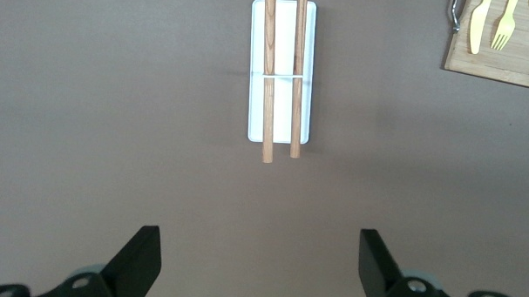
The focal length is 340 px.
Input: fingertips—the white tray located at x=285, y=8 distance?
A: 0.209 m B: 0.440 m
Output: B: 0.440 m
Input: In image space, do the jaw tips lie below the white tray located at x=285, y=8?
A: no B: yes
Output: B: yes
